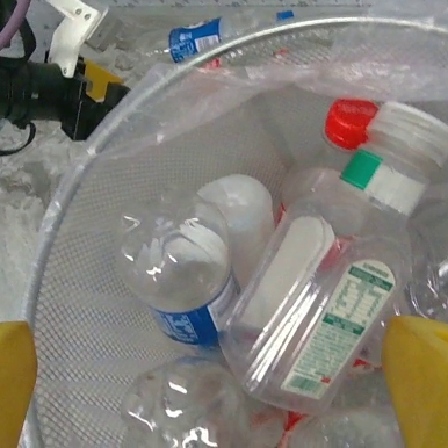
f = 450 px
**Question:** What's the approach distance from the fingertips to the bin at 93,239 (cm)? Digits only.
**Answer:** 13.8

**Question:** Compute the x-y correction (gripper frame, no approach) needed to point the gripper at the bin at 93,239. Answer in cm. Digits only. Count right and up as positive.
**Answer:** [-6.1, -6.8]

